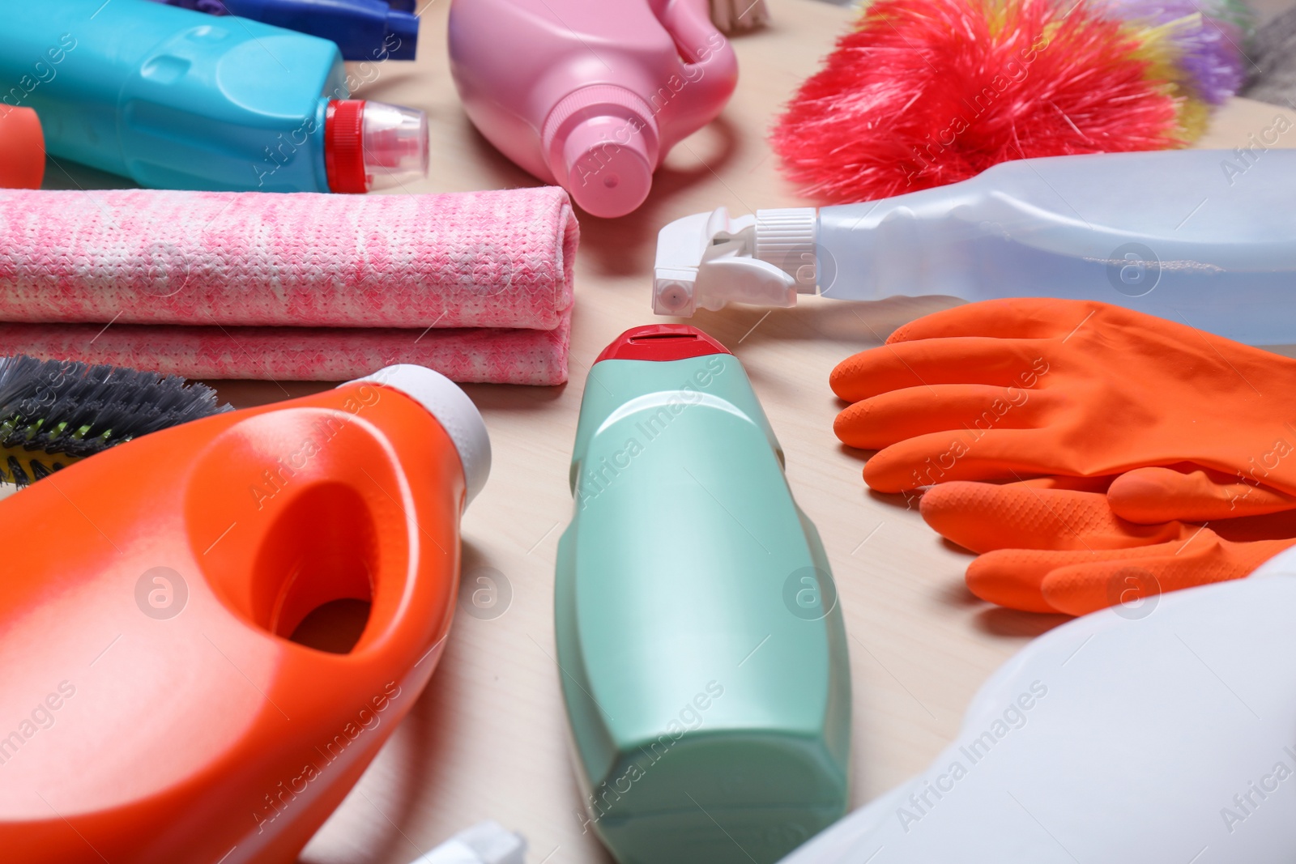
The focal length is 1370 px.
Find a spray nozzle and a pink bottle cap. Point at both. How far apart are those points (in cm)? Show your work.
Spray nozzle: at (735, 261), depth ≈ 68.0 cm
Pink bottle cap: at (603, 149), depth ≈ 68.9 cm
Difference in the image plane ≈ 8.7 cm
Depth difference = 68.9 - 68.0 = 0.9 cm
Straight-line distance = √(difference in the image plane² + depth difference²) = √(8.7² + 0.9²) = 8.7 cm
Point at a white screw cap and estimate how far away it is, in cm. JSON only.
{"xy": [445, 414], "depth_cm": 56.4}
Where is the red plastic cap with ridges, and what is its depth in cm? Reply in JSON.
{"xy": [661, 343], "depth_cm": 60.8}
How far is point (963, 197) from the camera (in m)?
0.70
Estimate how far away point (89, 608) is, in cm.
46.5
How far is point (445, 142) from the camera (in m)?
0.81
